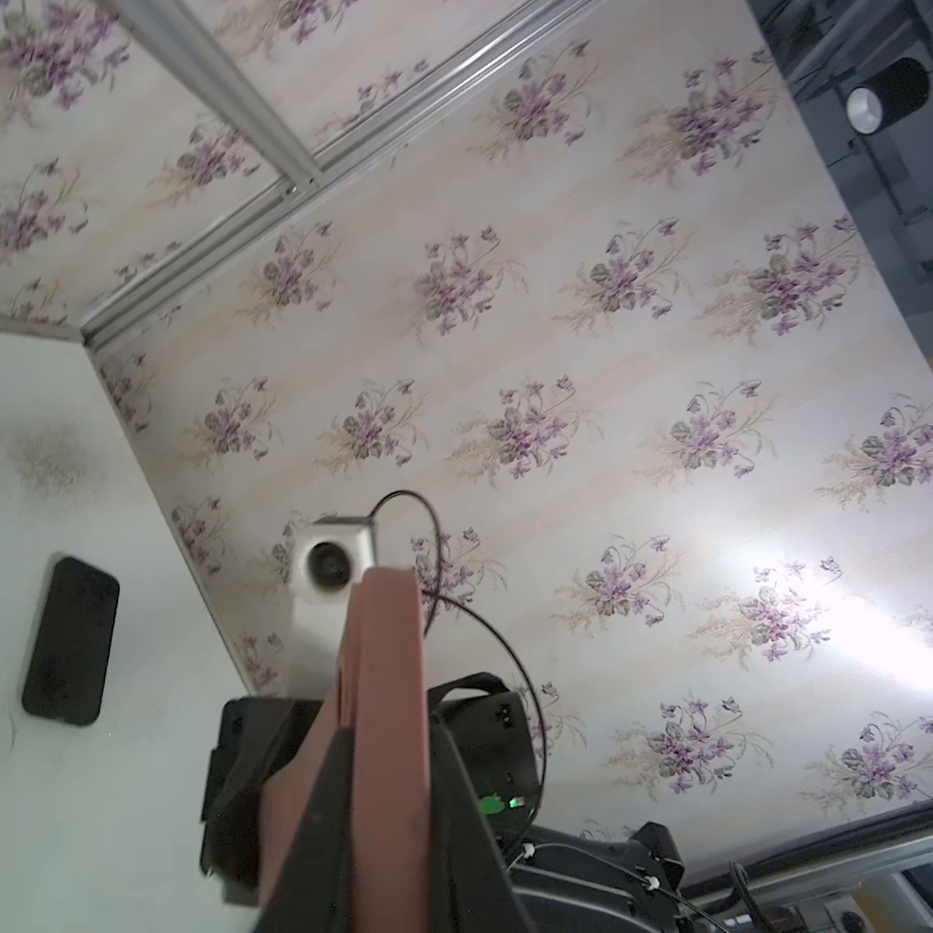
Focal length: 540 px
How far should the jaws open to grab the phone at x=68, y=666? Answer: 0.070 m
